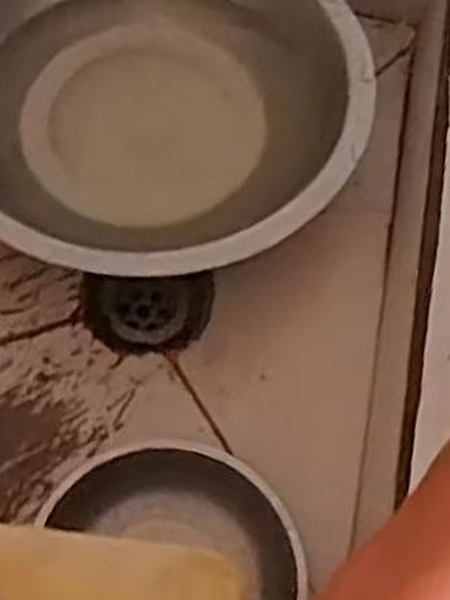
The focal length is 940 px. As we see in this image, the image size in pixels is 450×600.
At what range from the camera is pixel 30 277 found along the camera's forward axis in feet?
2.594

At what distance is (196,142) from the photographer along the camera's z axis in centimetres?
88.1

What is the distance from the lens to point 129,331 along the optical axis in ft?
2.589

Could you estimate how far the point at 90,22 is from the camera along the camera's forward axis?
88.5cm

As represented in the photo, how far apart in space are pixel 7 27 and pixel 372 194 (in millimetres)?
372

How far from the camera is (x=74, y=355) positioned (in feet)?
2.494

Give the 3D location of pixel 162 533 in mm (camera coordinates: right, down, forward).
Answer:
(-45, 166, 687)

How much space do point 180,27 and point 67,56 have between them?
0.111 meters

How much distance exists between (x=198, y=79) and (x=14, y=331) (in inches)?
11.77

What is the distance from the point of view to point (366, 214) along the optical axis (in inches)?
32.84

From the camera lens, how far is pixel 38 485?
70.0 cm

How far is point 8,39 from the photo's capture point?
86.2cm

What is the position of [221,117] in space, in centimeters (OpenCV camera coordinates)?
(-0.3, -17.3, 87.9)

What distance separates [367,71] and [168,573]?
1.517ft

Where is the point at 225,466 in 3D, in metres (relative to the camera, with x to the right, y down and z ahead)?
(0.000, 0.119, 0.691)

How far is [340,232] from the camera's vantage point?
84.1 centimetres
